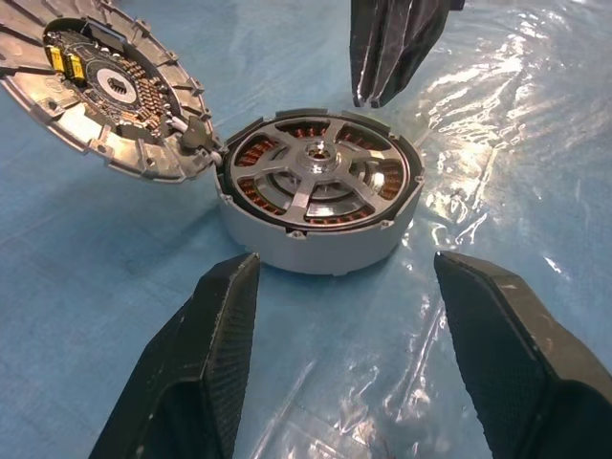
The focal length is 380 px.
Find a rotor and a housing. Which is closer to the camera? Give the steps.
Rotor: pixel (316, 173), depth ≈ 16.1 cm
Housing: pixel (316, 234), depth ≈ 13.8 cm
Depths: 13.8 < 16.1
Answer: housing
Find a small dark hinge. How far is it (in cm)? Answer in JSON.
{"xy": [195, 133], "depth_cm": 16.1}
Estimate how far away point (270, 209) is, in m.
0.151
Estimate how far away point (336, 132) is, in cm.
18.5
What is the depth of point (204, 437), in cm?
6.6
